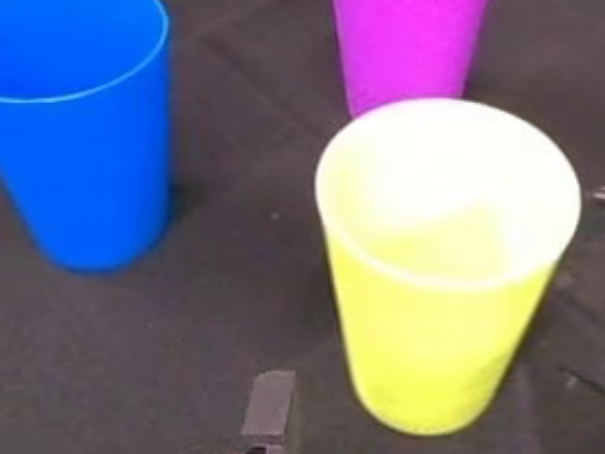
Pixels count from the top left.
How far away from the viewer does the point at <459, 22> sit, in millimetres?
287

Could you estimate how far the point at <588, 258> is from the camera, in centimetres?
29.4

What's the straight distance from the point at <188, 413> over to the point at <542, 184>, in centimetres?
12.0

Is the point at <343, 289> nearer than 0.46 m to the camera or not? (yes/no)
yes

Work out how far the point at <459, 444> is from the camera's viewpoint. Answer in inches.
9.8

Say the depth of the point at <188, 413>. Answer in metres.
0.259

